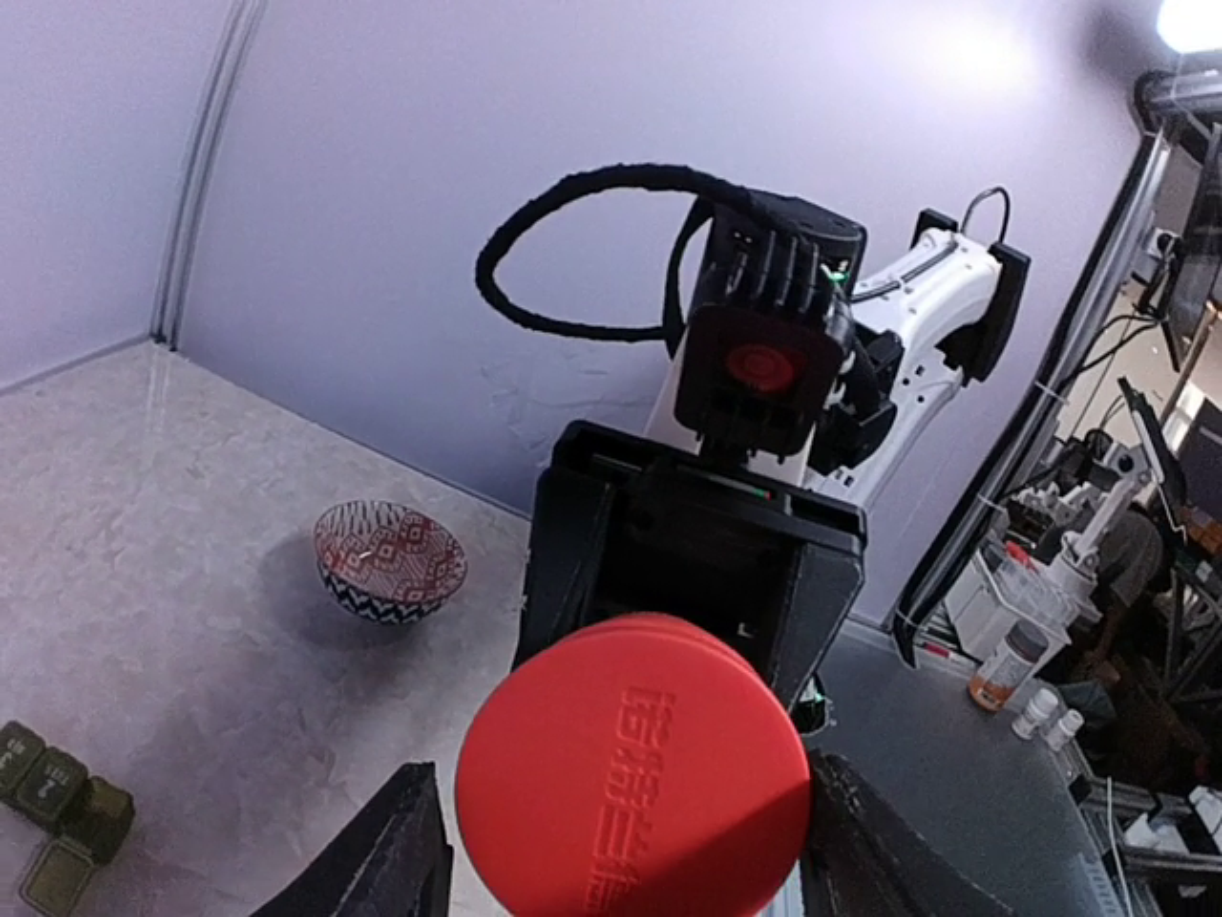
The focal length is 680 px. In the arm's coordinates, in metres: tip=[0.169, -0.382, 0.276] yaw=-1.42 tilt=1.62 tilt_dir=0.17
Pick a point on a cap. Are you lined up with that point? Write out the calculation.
Cap: at (634, 774)
Spot straight below the gripper: (621, 793)
Error right in the image ~ -0.003 m
Error up in the image ~ -0.007 m (measured parallel to the ground, though from here the point appears above the landing spot)
Image right, in the arm's axes = (cos(yaw), sin(yaw)) = (cos(-1.42), sin(-1.42)) = (0.150, -0.989)
Image up, in the arm's axes = (-sin(yaw), cos(yaw)) = (0.989, 0.150)
Move = error right * image right + error up * image up = -0.003 * (0.150, -0.989) + (-0.007) * (0.989, 0.150) = (-0.007, 0.002) m
New position = tip + move = (0.169, -0.382) + (-0.007, 0.002) = (0.162, -0.380) m
Length of the move = sqrt((-0.007)**2 + 0.002**2) = 0.007 m
Lined up (within 0.02 m)? 0.007 < 0.02, so yes
